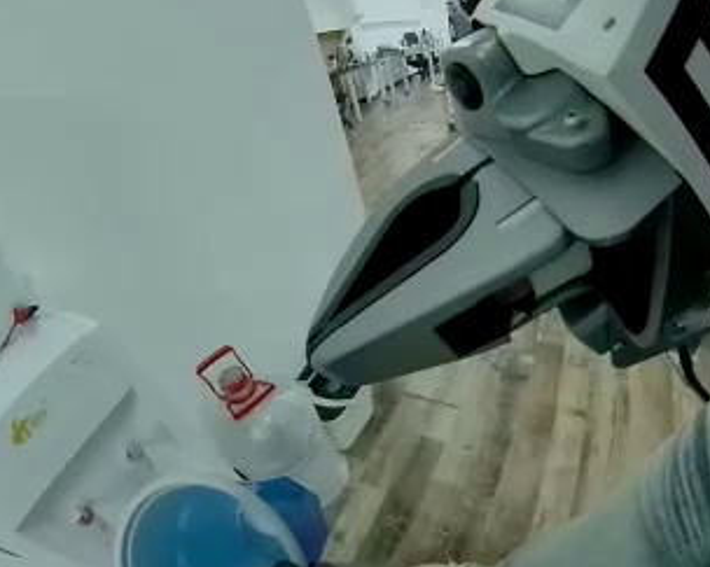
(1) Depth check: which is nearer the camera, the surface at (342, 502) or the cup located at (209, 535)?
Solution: cup located at (209, 535)
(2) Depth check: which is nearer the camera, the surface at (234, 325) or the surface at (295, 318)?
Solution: surface at (234, 325)
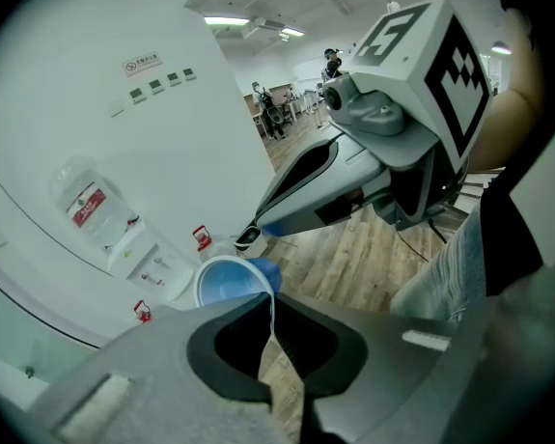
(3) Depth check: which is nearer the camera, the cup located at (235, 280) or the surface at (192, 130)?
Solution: cup located at (235, 280)
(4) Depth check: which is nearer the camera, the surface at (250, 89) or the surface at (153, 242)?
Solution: surface at (153, 242)
